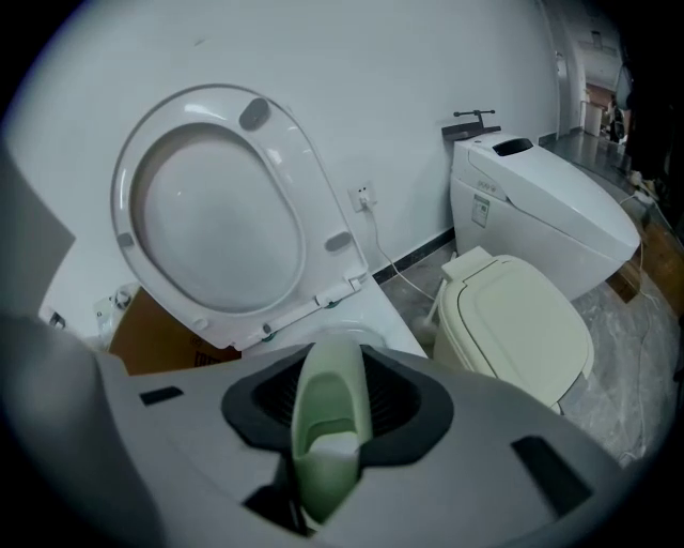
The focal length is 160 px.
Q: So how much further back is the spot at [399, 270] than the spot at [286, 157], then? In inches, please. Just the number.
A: 23.1
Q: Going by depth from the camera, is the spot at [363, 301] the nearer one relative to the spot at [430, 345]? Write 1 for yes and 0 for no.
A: 1
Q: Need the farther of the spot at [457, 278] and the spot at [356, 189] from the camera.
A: spot at [356, 189]
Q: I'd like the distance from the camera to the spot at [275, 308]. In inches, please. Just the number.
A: 11.2
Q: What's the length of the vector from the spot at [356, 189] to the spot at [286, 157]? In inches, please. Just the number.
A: 13.2
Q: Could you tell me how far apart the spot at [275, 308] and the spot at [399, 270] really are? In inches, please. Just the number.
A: 24.3
